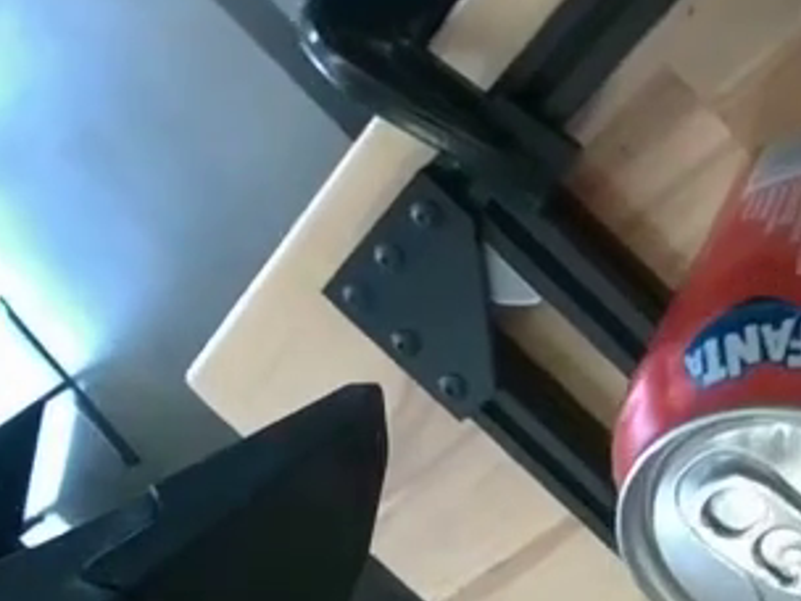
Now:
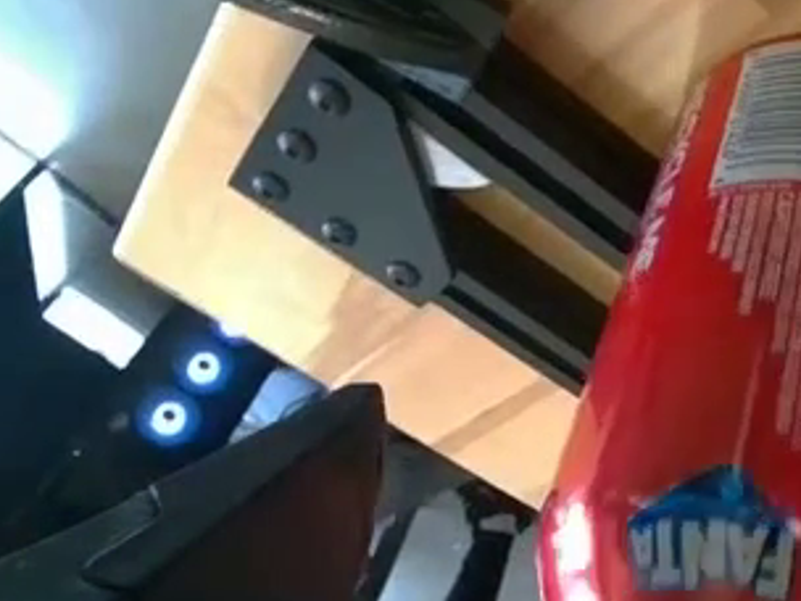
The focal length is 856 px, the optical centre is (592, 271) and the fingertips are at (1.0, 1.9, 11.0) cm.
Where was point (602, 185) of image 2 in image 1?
[633, 305]
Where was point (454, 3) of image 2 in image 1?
[541, 141]
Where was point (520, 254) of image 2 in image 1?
[551, 385]
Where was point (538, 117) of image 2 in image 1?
[588, 248]
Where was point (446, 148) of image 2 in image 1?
[511, 267]
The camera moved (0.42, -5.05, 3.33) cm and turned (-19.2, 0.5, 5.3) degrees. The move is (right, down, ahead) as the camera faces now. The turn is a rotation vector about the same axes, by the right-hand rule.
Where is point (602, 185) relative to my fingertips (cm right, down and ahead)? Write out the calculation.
Same point in image 1: (633, 305)
Lens distortion: small
Without the rotation = (633, 305) rotated by (19.2, -0.5, -5.3) degrees = (616, 7)
Parallax in y = 7 − 185 = -178 px
Pixels from centre = 7 − 271 = -264 px
Depth = (focal length × move down − pixels from centre × move ahead) / parallax = (856 × (-5.05) − (-264) × 3.33) / (-178) = (-4322.8 − (-879.12)) / (-178) = -3443.68 / (-178) = 19.3 cm
Right of the camera = (x − centre x) × depth / focal length = (602 − 592) × 19.3 / 856 = 0.2 cm
Down from the camera = (y − centre y) × depth / focal length = (185 − 271) × 19.3 / 856 = -1.9 cm
Offset = (right, down, depth) − fingertips = (0.2, -1.9, 19.3) − (1.0, 1.9, 11.0) = (-0.8, -3.8, 8.3) cm
Between the fingers? no
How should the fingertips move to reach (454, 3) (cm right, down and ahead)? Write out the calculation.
Same point in image 1: (541, 141)
Lens distortion: small
Without the rotation = (541, 141) rotated by (19.2, -0.5, -5.3) degrees = (499, -174)
Parallax in y = -174 − 3 = -177 px
Pixels from centre = -174 − 271 = -445 px
Depth = (focal length × move down − pixels from centre × move ahead) / parallax = (856 × (-5.05) − (-445) × 3.33) / (-177) = (-4322.8 − (-1481.85)) / (-177) = -2840.95 / (-177) = 16.1 cm
Right of the camera = (x − centre x) × depth / focal length = (454 − 592) × 16.1 / 856 = -2.6 cm
Down from the camera = (y − centre y) × depth / focal length = (3 − 271) × 16.1 / 856 = -5.0 cm
Offset = (right, down, depth) − fingertips = (-2.6, -5.0, 16.1) − (1.0, 1.9, 11.0) = (-3.6, -6.9, 5.1) cm
Between the fingers? no
